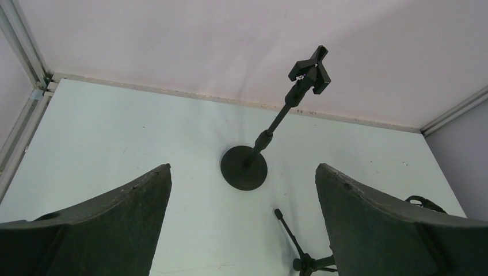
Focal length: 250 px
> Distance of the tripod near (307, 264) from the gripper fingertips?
396 mm
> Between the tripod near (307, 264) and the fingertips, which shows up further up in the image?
the fingertips
